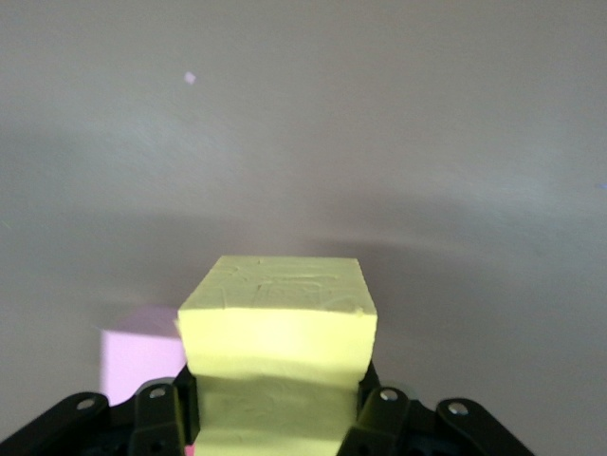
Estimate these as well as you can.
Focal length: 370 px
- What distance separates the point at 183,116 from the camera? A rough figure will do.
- About 31 centimeters from the camera.
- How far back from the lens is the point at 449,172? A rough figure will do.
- Approximately 31 centimeters.
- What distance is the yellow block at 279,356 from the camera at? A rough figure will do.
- Somewhere near 12 centimeters.
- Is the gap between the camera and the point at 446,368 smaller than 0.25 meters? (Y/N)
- N
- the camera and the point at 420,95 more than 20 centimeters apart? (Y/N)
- Y
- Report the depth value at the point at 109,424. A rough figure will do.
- Somewhere near 11 centimeters.
